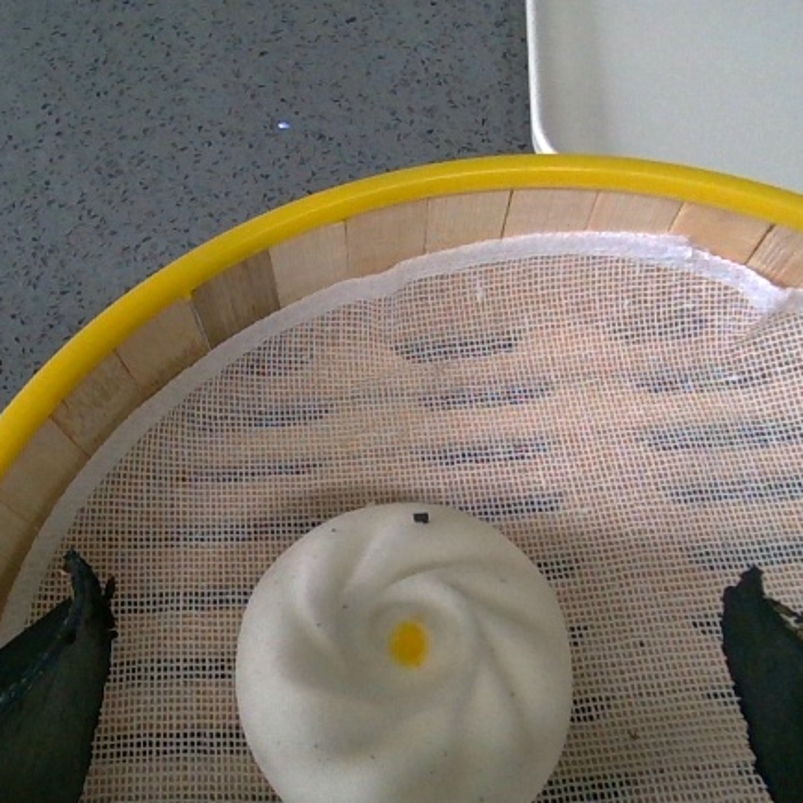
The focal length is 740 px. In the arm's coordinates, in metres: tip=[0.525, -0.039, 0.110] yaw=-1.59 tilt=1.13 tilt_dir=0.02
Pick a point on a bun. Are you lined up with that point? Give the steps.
Bun: at (403, 677)
Going straight down, the gripper lands at: (405, 633)
Offset right in the image ≈ -0.001 m
Offset up in the image ≈ -0.006 m
Image right, in the arm's axes = (cos(yaw), sin(yaw)) = (cos(-1.59), sin(-1.59)) = (-0.019, -1.000)
Image up, in the arm's axes = (-sin(yaw), cos(yaw)) = (1.000, -0.019)
Move = offset right × image right + offset up × image up = -0.001 × (-0.019, -1.000) + (-0.006) × (1.000, -0.019) = (-0.006, 0.001) m
Target = tip + move = (0.525, -0.039) + (-0.006, 0.001) = (0.519, -0.038) m
Length of the move = √((-0.006)² + 0.001²) = 0.006 m
Lined up (within 0.02 m)? 0.006 < 0.02, so yes
